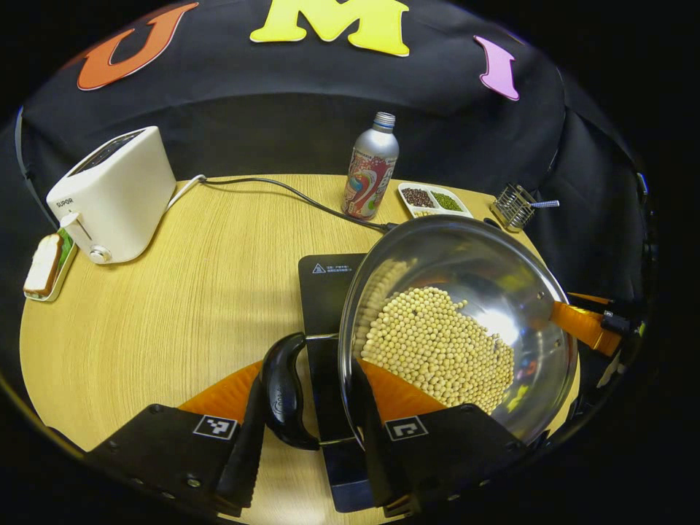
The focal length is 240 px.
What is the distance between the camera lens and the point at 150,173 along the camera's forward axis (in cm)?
22.5

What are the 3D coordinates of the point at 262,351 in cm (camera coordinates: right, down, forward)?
(-8.7, 10.5, 21.2)

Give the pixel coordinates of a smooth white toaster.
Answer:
[109, 193]

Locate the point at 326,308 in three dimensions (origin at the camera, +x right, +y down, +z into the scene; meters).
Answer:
(-0.020, 0.046, 0.203)

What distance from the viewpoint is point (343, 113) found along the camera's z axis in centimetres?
40.2

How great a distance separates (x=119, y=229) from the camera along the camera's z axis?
0.177 m

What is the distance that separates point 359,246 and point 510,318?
0.763 ft

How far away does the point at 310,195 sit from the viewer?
0.383m

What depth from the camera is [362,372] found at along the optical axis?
0.119 m

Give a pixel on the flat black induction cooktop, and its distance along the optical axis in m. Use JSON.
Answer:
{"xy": [321, 281], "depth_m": 0.221}

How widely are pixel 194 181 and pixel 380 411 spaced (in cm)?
48.8

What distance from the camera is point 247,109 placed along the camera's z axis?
336 mm

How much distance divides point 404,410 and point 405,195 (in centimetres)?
40.4

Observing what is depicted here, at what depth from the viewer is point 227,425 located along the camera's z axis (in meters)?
0.058

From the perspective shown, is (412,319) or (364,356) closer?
(364,356)

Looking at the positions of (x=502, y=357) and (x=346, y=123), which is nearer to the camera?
(x=502, y=357)

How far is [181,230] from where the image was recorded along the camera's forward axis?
0.282m

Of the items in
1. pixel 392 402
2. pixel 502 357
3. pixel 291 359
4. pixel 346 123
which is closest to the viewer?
pixel 392 402

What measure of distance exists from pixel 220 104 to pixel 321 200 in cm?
31.5
